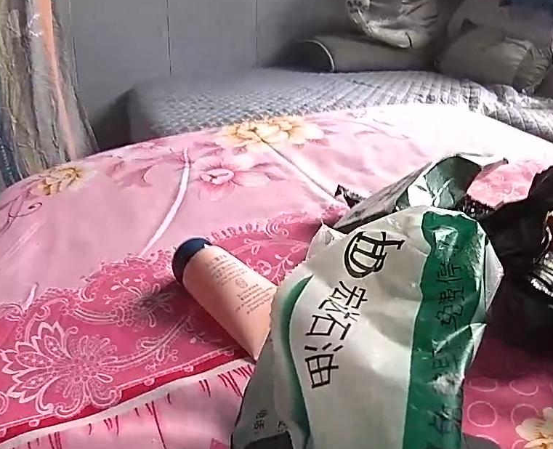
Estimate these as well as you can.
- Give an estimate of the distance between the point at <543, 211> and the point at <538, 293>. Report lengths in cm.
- 4.5 centimeters
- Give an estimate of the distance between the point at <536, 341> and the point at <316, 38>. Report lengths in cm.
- 188.7 centimeters
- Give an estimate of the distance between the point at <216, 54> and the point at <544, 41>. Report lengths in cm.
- 139.5 centimeters
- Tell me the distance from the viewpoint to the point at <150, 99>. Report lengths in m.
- 1.451 meters
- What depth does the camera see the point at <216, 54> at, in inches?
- 73.6 inches
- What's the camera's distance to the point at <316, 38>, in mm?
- 1868 millimeters
